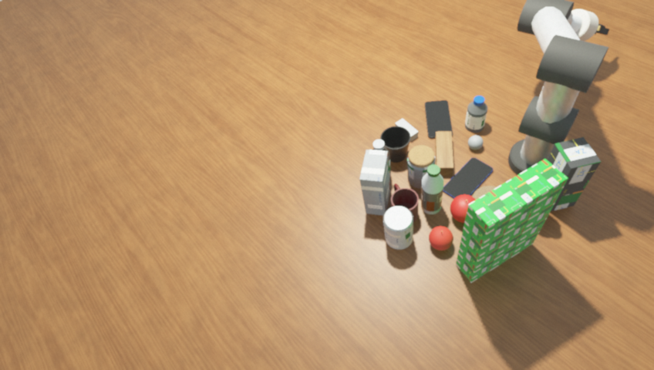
In this photo, of pixel [416, 163] and pixel [537, 193], the more distant one is pixel [416, 163].
For pixel [399, 334] versus the phone near [437, 117], closer to the camera is pixel [399, 334].
The camera is separated from the bottle near [432, 190] by 105.3 centimeters.
Along the camera's viewing axis, the can near [398, 227] is 102.3 centimeters out.
In camera coordinates, pixel [541, 29] has a depth of 102.4 centimeters.
Seen from the camera, pixel [48, 216] lies at a depth of 138.2 centimeters.
